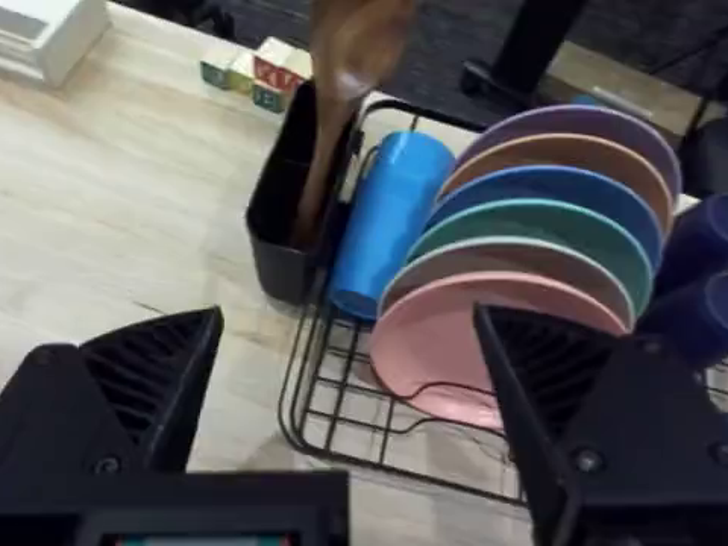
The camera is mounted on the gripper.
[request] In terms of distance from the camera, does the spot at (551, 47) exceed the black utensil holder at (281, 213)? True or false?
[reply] true
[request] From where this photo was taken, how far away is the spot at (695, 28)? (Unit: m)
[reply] 2.217 metres
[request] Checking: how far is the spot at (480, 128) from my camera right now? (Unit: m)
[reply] 0.491 metres
